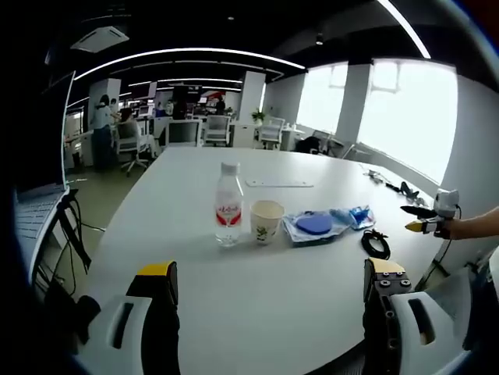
Suppose someone at the camera is told the paper cup is rightward of the blue packet at <355, 215>. Were they told the truth?

No

Suppose the paper cup and the flat white strip were aligned directly in front of the lens, one behind the other. Which would hide the other, the flat white strip or the paper cup?

The paper cup

Slicing the image top to bottom at a point between the paper cup and the blue packet at <355, 215>, would the paper cup be in the right or left half?

Left

